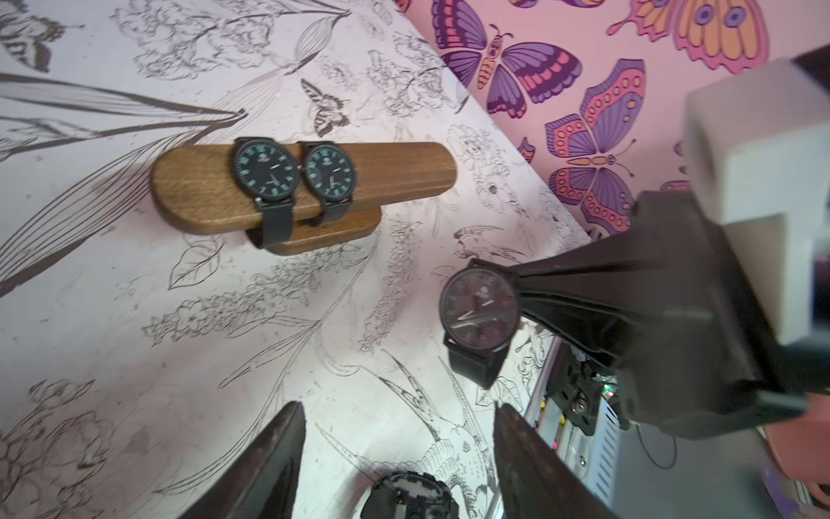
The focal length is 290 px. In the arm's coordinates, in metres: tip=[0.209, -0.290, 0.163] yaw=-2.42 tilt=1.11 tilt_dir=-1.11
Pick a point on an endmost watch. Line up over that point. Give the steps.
Endmost watch: pixel (480, 309)
Where the gripper would land: (300, 440)
Offset right in the picture ≈ 0.050 m
Offset up in the picture ≈ 0.049 m
Picture right, in the arm's axes = (cos(yaw), sin(yaw)) = (cos(-2.42), sin(-2.42)) = (-0.751, -0.661)
Picture up, in the arm's axes = (-sin(yaw), cos(yaw)) = (0.661, -0.751)
Move = offset right · picture right + offset up · picture up = 0.050 · (-0.751, -0.661) + 0.049 · (0.661, -0.751) = (-0.005, -0.070) m
Target = tip + move = (0.209, -0.290) + (-0.005, -0.070) = (0.204, -0.360) m
Length of the move = √((-0.005)² + (-0.070)²) = 0.070 m
Lined up to begin with (within 0.02 m)? 0.070 ≥ 0.02, so no
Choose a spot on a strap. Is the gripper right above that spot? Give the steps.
Strap: pixel (278, 213)
Where the gripper would land: (300, 440)
Offset right in the picture ≈ -0.053 m
Offset up in the picture ≈ 0.116 m
Picture right, in the arm's axes = (cos(yaw), sin(yaw)) = (cos(-2.42), sin(-2.42)) = (-0.751, -0.661)
Picture up, in the arm's axes = (-sin(yaw), cos(yaw)) = (0.661, -0.751)
Move = offset right · picture right + offset up · picture up = -0.053 · (-0.751, -0.661) + 0.116 · (0.661, -0.751) = (0.116, -0.052) m
Target = tip + move = (0.209, -0.290) + (0.116, -0.052) = (0.325, -0.342) m
Length of the move = √(0.116² + (-0.052)²) = 0.127 m
Lined up (within 0.02 m)? 0.127 ≥ 0.02, so no
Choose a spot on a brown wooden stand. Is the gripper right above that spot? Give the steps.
Brown wooden stand: pixel (203, 204)
Where the gripper would land: (300, 440)
Offset right in the picture ≈ -0.092 m
Offset up in the picture ≈ 0.105 m
Picture right, in the arm's axes = (cos(yaw), sin(yaw)) = (cos(-2.42), sin(-2.42)) = (-0.751, -0.661)
Picture up, in the arm's axes = (-sin(yaw), cos(yaw)) = (0.661, -0.751)
Move = offset right · picture right + offset up · picture up = -0.092 · (-0.751, -0.661) + 0.105 · (0.661, -0.751) = (0.138, -0.018) m
Target = tip + move = (0.209, -0.290) + (0.138, -0.018) = (0.347, -0.308) m
Length of the move = √(0.138² + (-0.018)²) = 0.139 m
Lined up (within 0.02 m)? 0.139 ≥ 0.02, so no
